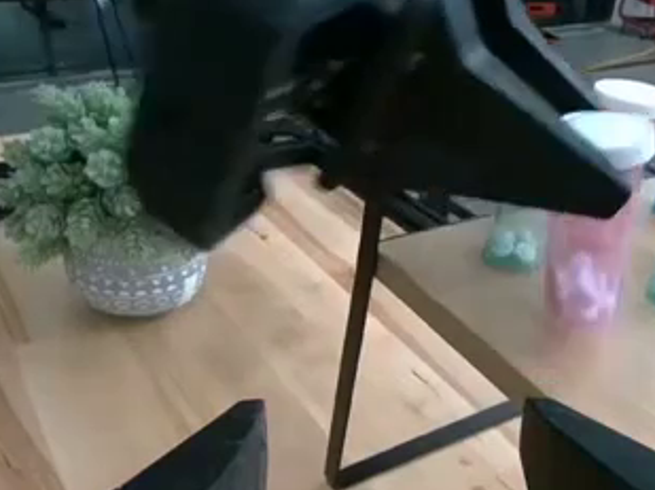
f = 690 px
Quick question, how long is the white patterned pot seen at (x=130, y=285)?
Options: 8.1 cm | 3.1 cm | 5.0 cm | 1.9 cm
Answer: 8.1 cm
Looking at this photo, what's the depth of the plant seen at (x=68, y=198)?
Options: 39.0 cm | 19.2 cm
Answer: 39.0 cm
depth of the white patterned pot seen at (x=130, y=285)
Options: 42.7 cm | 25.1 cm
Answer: 42.7 cm
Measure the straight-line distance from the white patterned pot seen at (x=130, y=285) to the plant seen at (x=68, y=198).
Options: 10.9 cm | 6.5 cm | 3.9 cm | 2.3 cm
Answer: 6.5 cm
